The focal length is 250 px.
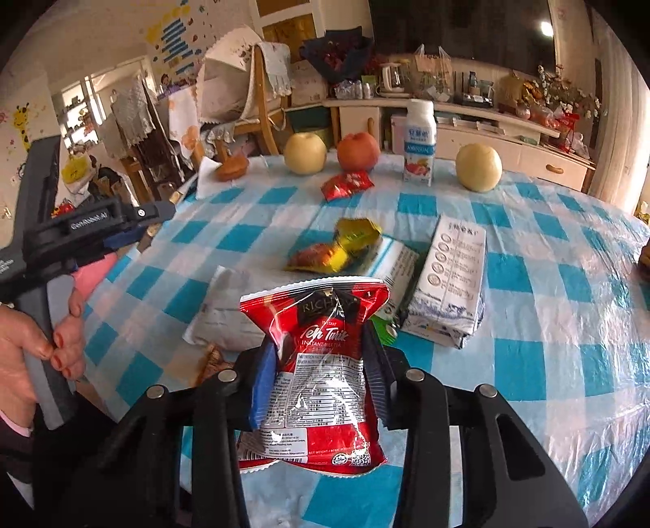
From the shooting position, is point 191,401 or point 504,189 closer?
point 191,401

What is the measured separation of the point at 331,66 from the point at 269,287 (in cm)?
145.7

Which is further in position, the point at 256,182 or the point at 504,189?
the point at 256,182

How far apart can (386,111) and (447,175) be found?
108.8 cm

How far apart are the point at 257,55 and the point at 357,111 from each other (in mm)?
653

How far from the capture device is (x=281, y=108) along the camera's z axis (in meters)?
1.404

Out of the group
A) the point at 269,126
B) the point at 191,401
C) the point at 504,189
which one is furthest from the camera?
the point at 269,126

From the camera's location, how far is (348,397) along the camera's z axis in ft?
0.288

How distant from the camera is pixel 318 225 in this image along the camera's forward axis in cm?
31.3

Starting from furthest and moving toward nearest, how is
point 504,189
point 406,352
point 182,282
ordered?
point 504,189
point 182,282
point 406,352

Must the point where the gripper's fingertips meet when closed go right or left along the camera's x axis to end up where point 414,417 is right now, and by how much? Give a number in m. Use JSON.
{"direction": "right", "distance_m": 0.024}

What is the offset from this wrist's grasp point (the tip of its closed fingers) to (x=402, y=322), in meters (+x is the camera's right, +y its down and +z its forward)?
(0.062, 0.007, 0.053)

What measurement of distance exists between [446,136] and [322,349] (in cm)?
141.6

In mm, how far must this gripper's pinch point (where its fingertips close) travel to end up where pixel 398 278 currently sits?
100

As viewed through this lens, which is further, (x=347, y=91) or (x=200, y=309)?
(x=347, y=91)

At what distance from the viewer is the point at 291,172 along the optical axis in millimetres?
454

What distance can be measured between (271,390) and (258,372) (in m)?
0.016

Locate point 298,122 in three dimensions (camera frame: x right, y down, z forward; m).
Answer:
(-0.152, -0.948, 1.458)

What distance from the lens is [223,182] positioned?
1.577 feet

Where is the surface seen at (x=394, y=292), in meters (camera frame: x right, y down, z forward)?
(0.058, 0.021, 0.193)

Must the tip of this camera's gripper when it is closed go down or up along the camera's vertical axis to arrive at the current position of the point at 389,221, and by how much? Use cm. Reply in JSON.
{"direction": "up", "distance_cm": 9.2}

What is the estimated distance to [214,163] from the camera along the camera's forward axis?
51.7cm

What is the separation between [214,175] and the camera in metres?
0.495

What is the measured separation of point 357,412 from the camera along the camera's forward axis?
3.27 inches

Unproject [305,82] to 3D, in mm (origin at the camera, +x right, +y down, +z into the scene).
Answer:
(-101, -1184, 1295)

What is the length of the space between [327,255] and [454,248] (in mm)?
116

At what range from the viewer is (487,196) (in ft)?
1.031
